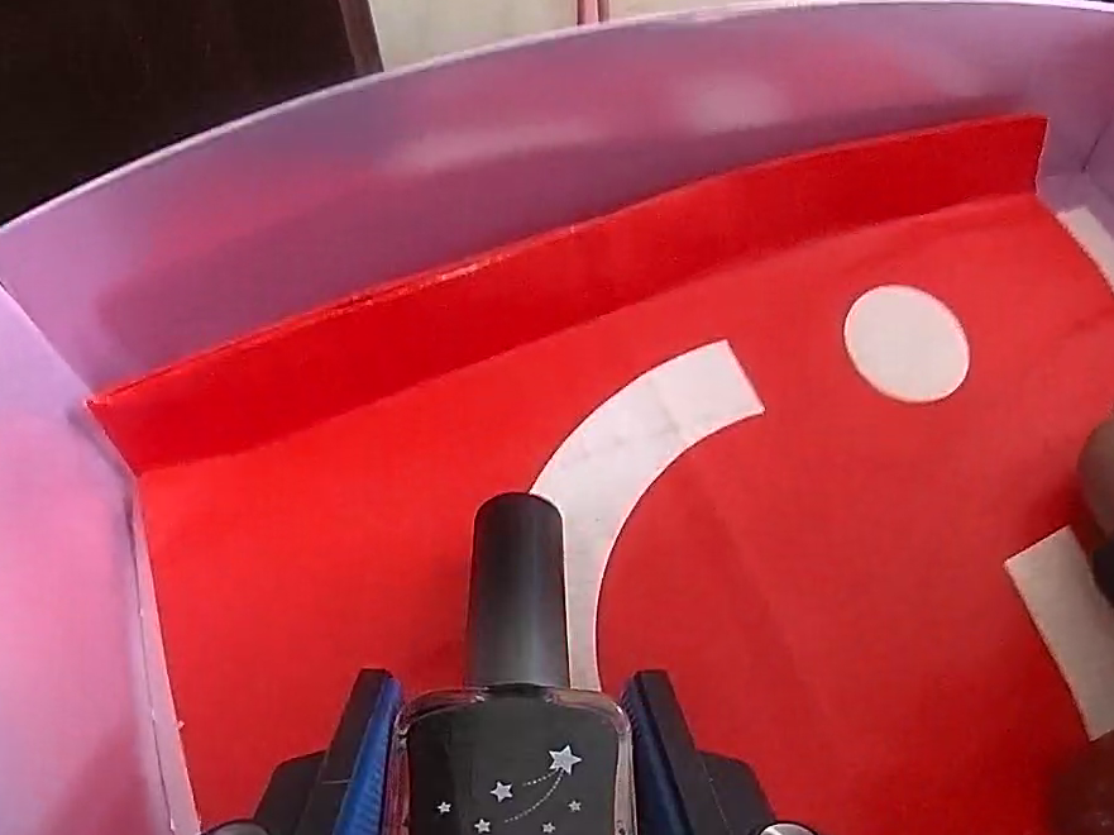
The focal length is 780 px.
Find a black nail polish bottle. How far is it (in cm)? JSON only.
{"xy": [516, 777], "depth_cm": 10.1}
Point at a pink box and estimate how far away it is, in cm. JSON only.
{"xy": [36, 473], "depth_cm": 12.8}
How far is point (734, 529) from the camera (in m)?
0.151
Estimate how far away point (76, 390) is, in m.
0.149
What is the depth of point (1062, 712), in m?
0.124
